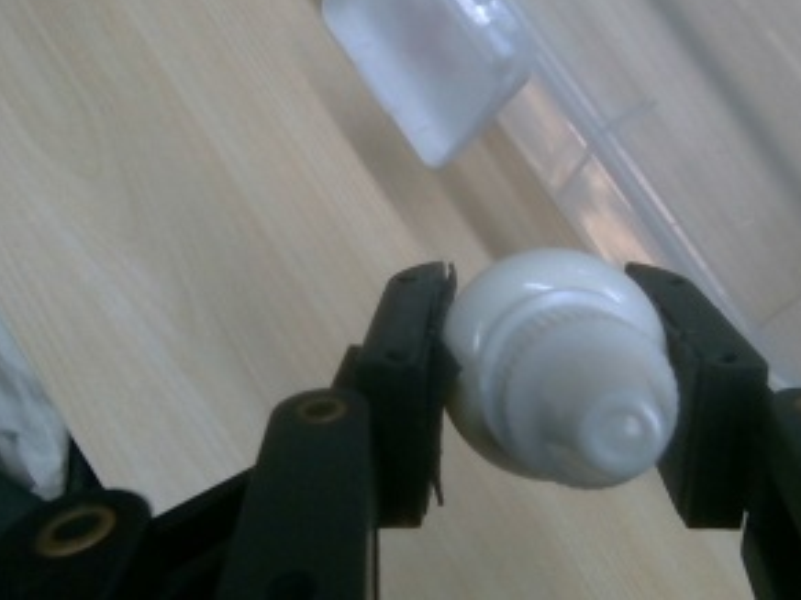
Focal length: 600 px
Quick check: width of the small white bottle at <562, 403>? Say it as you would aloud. three centimetres
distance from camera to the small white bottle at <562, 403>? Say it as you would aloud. seven centimetres
